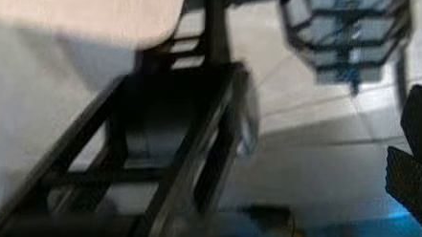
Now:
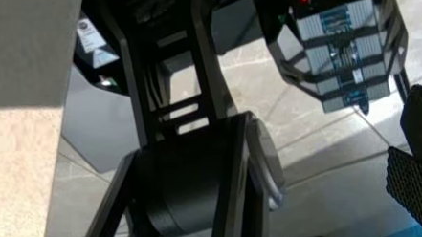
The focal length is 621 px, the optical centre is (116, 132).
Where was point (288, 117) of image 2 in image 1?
[283, 84]
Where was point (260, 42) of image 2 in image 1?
[273, 3]
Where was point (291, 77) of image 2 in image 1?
[293, 44]
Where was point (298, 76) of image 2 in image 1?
[299, 44]
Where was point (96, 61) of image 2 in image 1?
out of view
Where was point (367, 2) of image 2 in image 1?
out of view
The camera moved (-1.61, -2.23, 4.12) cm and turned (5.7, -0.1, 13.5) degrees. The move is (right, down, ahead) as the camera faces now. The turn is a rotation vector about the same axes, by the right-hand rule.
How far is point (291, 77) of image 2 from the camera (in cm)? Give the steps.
Match in image 1: (293, 44)
Lens distortion: small
Corrected for the turn = (293, 44) rotated by (-5.7, 0.1, -13.5) degrees = (274, 67)
Parallax in x = 274 - 291 = -17 px
Pixels from centre = 274 - 116 = 158 px
Depth = (focal length · move right - pixels from centre · move ahead) / parallax = (621 · (-1.61) - 158 · 4.12) / (-17) = (-999.81 - 650.96) / (-17) = -1650.77 / (-17) = 97.1 cm
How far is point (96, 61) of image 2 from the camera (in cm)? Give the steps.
Match in image 1: out of view, so can't triangulate
Depth by eye ≈ 99.9 cm
